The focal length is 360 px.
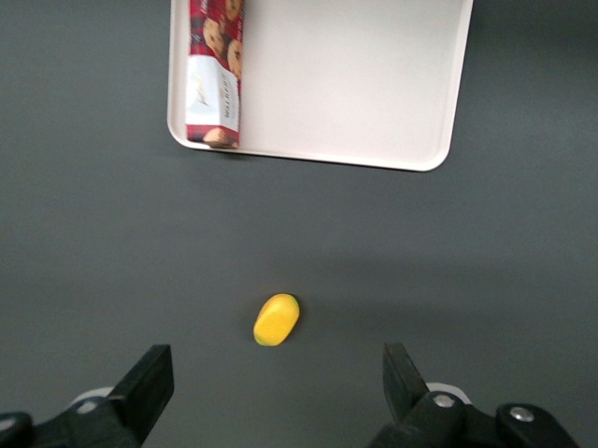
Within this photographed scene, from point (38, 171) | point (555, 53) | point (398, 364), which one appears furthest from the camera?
point (38, 171)

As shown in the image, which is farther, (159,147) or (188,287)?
(188,287)

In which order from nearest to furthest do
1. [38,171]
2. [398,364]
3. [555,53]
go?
[398,364]
[555,53]
[38,171]

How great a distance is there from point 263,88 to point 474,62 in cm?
27.5

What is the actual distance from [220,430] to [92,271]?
0.318 meters

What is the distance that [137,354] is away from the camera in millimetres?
552

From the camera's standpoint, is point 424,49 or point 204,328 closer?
point 424,49

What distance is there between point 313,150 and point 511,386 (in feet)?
1.521

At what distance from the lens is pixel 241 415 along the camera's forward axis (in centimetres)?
56.6

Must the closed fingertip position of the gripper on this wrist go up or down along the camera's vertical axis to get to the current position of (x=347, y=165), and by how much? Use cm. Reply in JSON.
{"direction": "up", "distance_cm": 13.9}

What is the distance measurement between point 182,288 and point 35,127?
0.980 ft

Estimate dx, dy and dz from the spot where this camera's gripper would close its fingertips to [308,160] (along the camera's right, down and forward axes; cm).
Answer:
(2.2, -14.6, 33.0)

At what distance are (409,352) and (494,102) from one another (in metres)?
0.370

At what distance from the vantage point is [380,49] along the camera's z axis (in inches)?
18.27

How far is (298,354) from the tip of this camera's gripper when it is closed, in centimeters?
40.6

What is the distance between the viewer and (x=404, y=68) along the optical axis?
0.467m

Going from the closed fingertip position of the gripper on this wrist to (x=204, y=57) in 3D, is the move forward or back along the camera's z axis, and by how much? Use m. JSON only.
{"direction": "forward", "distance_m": 0.234}

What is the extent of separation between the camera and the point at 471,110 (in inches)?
18.76

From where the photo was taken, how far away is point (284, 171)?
0.497 metres

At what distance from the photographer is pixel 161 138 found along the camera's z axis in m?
0.493

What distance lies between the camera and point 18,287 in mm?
536

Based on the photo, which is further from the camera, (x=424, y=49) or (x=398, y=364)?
(x=424, y=49)

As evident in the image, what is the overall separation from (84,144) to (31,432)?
487mm

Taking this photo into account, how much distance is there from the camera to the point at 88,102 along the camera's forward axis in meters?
0.485

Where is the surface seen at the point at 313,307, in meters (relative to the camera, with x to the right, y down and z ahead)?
(0.017, 0.115, 0.531)

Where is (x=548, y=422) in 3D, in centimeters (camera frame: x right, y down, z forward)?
(6.3, 4.9, 9.2)

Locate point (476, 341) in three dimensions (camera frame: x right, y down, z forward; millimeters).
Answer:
(260, 167, 535)
